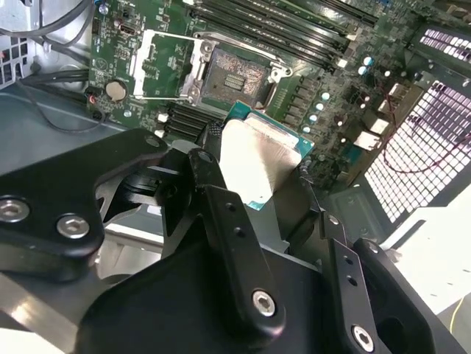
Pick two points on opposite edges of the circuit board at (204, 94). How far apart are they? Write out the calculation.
Real size: about 30.1 cm
Edge pixels: (88, 94), (383, 94)
Size in pixels = 383 - 88 = 295 px
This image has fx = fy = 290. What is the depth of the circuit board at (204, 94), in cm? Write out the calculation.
Depth = focal length * real size / size in pixels = 290 * 30.1 / 295 = 29.6 cm
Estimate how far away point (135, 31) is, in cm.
26.3
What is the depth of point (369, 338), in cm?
6.7
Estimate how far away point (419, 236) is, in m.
0.234
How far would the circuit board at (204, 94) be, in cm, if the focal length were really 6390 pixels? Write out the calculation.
Depth = focal length * real size / size in pixels = 6390 * 30.1 / 295 = 652.0 cm
